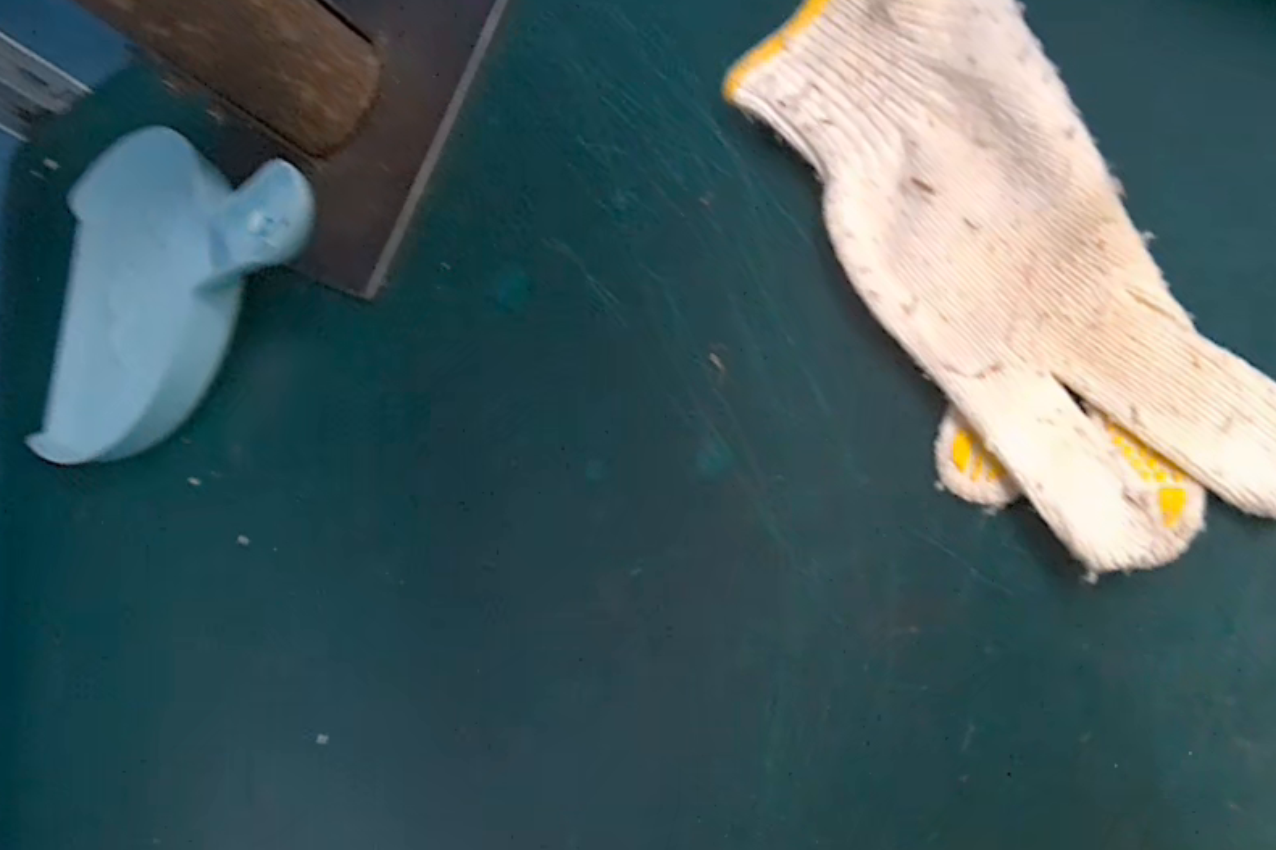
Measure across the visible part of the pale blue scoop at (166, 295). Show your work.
Physical size ≈ 12.4 cm
Edges: (120, 457), (205, 159)
Apparent size = √((205 − 120)² + (457 − 159)²) = 310 px
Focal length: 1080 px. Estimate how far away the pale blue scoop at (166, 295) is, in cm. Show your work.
Distance from the camera = focal length × physical size ÷ apparent size = 1080 × 12.4 ÷ 310 = 43.2 cm
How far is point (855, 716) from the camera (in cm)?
31.0
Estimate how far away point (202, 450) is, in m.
0.459
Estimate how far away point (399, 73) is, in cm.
45.9
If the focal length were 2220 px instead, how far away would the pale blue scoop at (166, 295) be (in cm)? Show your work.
Distance from the camera = focal length × physical size ÷ apparent size = 2220 × 12.4 ÷ 310 = 88.8 cm
